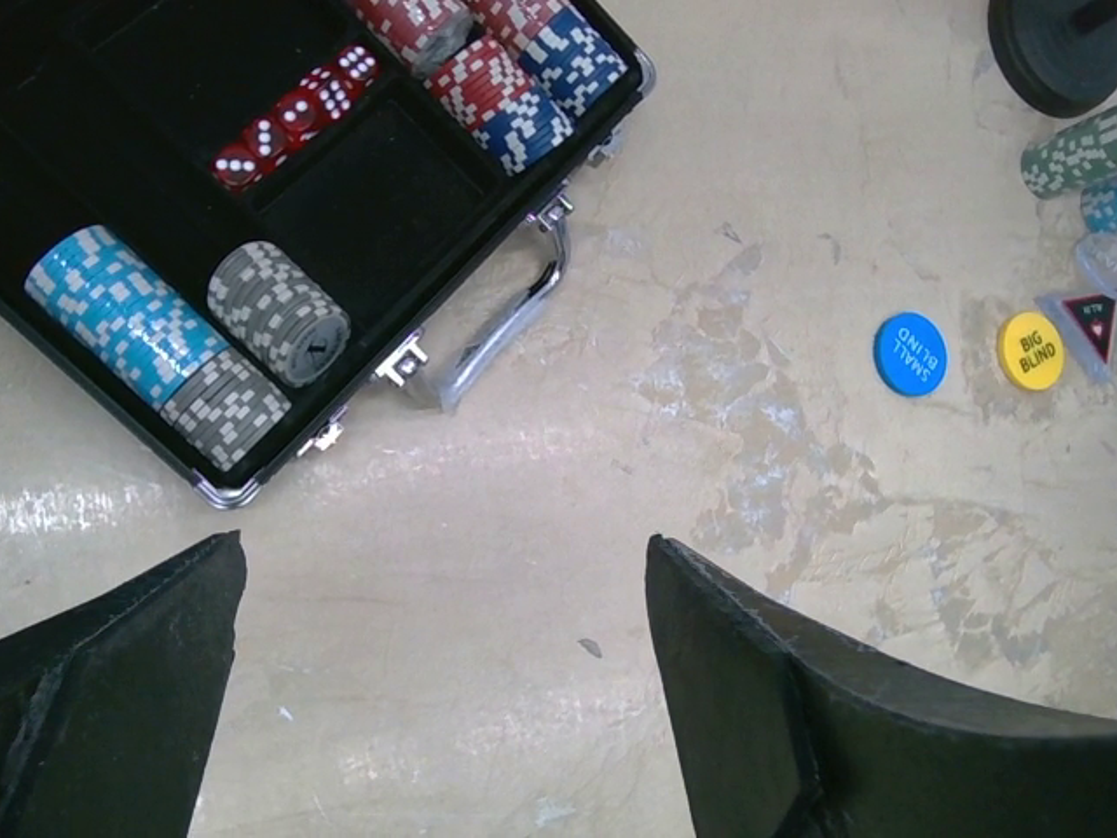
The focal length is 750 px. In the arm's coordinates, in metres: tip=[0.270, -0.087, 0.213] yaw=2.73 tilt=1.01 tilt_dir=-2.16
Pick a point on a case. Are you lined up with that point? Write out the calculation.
Case: pixel (28, 121)
Spot straight below the gripper: (342, 539)
Error right in the image ≈ -0.136 m
Error up in the image ≈ 0.170 m
Image right, in the arm's axes = (cos(yaw), sin(yaw)) = (cos(2.73), sin(2.73)) = (-0.916, 0.400)
Image up, in the arm's axes = (-sin(yaw), cos(yaw)) = (-0.400, -0.916)
Move = error right × image right + error up × image up = -0.136 × (-0.916, 0.400) + 0.170 × (-0.400, -0.916) = (0.057, -0.210) m
Goal = tip + move = (0.270, -0.087) + (0.057, -0.210) = (0.327, -0.297) m
Length of the move = √(0.057² + (-0.210)²) = 0.218 m
Lined up (within 0.02 m)? 0.218 ≥ 0.02, so no
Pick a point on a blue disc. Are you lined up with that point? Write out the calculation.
Blue disc: pixel (911, 358)
Spot straight below the gripper: (342, 539)
Error right in the image ≈ 0.328 m
Error up in the image ≈ 0.106 m
Image right, in the arm's axes = (cos(yaw), sin(yaw)) = (cos(2.73), sin(2.73)) = (-0.916, 0.400)
Image up, in the arm's axes = (-sin(yaw), cos(yaw)) = (-0.400, -0.916)
Move = error right × image right + error up × image up = 0.328 × (-0.916, 0.400) + 0.106 × (-0.400, -0.916) = (-0.343, 0.034) m
Goal = tip + move = (0.270, -0.087) + (-0.343, 0.034) = (-0.073, -0.053) m
Length of the move = √((-0.343)² + 0.034²) = 0.345 m
Lined up (within 0.02 m)? 0.345 ≥ 0.02, so no
